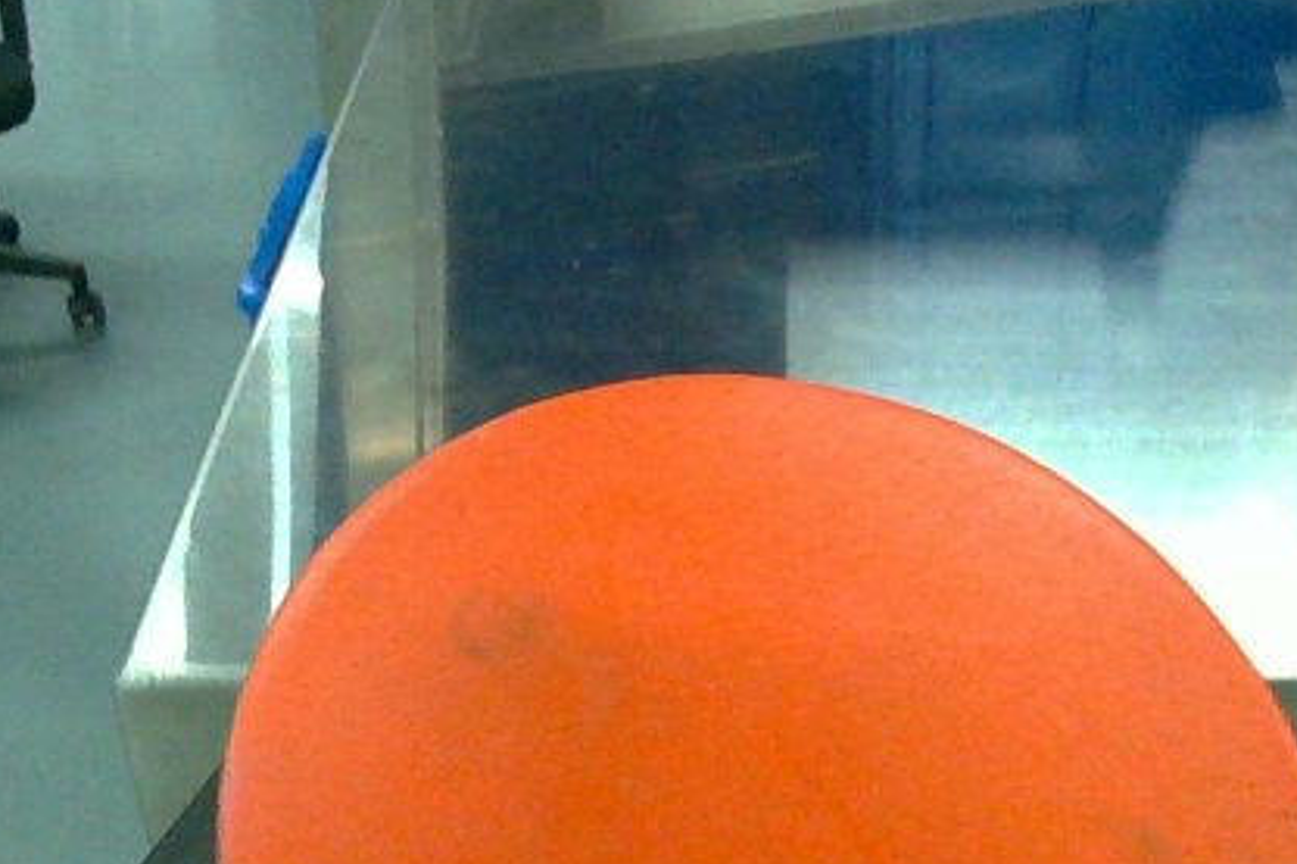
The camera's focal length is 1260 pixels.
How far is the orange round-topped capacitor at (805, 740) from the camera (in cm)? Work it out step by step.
True span ≈ 5.4 cm
Edges: (232, 740), (1292, 740)
Span in pixels = 1292 - 232 = 1060 px
Depth = focal length · true span / span in pixels = 1260 · 5.4 / 1060 = 6.4 cm
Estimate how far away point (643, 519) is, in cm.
7.0
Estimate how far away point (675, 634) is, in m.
0.066
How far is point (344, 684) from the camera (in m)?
0.066
